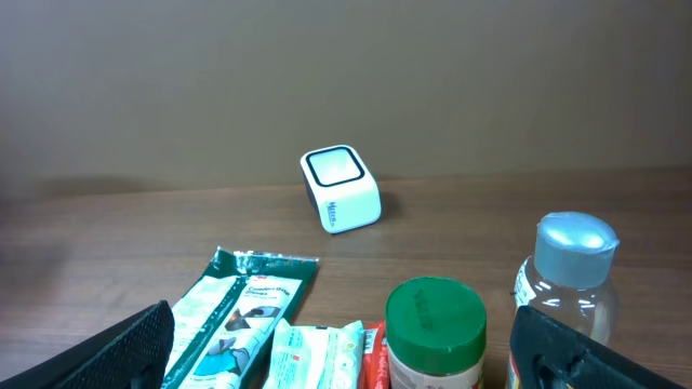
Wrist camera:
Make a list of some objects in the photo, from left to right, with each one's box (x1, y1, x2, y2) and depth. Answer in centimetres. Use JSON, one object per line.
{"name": "white and green packet", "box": [162, 247, 318, 389], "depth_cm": 34.0}
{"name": "white and green packet", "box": [264, 319, 364, 389], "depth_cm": 28.1}
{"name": "white cube device", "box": [301, 145, 382, 233], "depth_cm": 47.8}
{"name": "red packet", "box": [358, 321, 389, 389], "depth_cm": 27.3}
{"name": "jar with green lid", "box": [386, 277, 487, 389], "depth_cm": 20.9}
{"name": "clear plastic bottle", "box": [506, 212, 620, 389], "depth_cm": 15.6}

